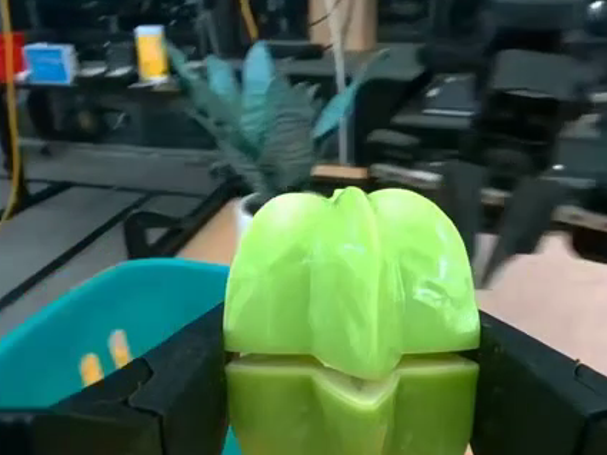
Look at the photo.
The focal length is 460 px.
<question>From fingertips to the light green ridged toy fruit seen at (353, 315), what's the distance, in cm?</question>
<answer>3 cm</answer>
